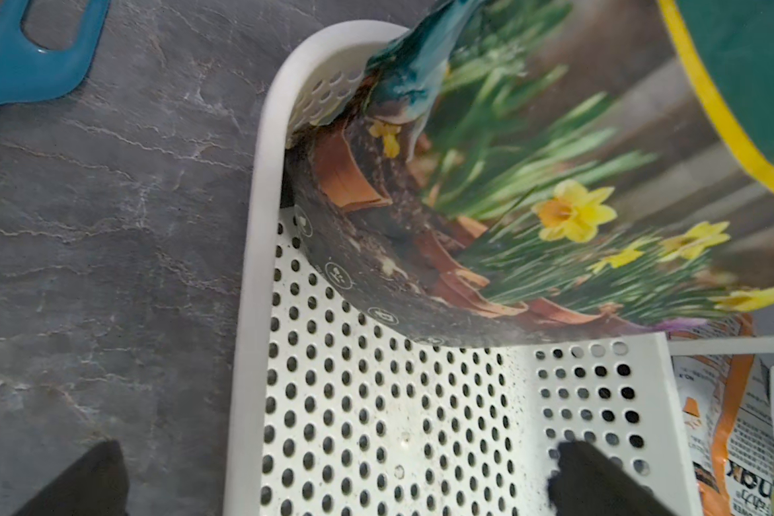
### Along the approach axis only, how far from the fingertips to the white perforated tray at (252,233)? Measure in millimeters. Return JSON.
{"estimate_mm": 67}

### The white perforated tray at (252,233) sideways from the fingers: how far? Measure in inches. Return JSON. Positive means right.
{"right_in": -1.1}

